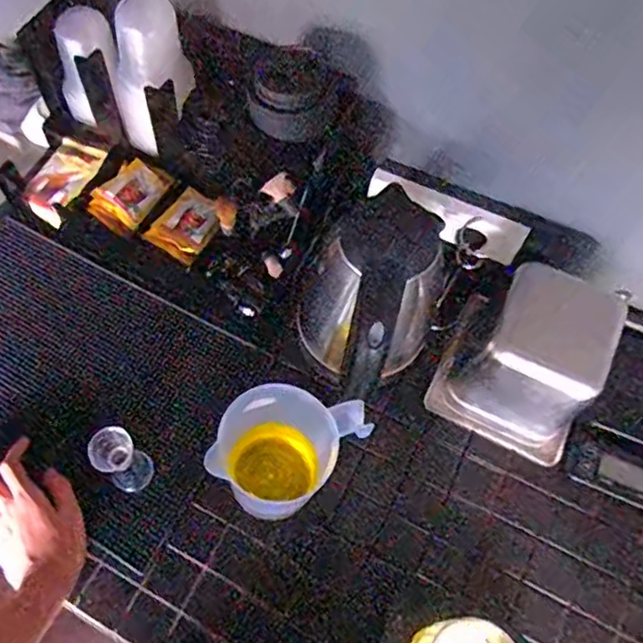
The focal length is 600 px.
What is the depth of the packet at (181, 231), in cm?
72.6
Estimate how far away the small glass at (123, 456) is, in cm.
63.7
